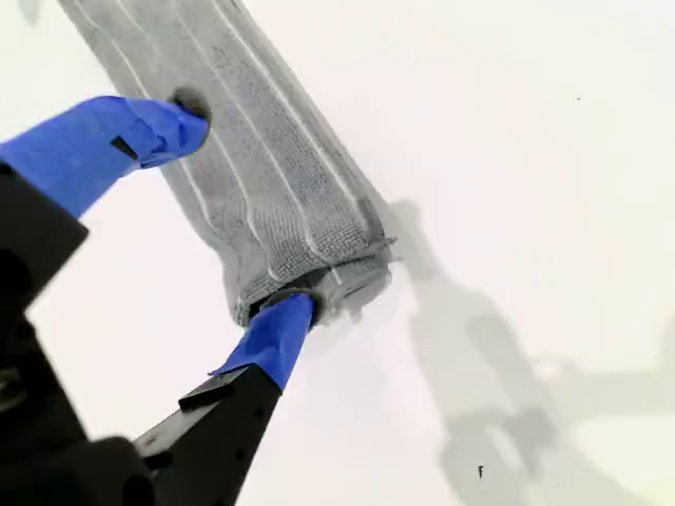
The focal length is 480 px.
The estimated depth of pixel x=373, y=73 from the camera is nineteen centimetres.
In camera coordinates, pixel x=431, y=394 has a depth of nineteen centimetres.
From the lens, pixel x=424, y=162 is about eighteen centimetres away.
Along the camera's viewing axis, pixel x=60, y=304 is thirty-three centimetres out.
The z-distance from the camera to pixel x=370, y=81 is nineteen centimetres.
The estimated distance from pixel x=431, y=394 to pixel x=60, y=304 is twenty-seven centimetres.
Taking depth into account, pixel x=397, y=441 and pixel x=373, y=73 are fifteen centimetres apart.
Looking through the camera, pixel x=435, y=416 is about nineteen centimetres away.
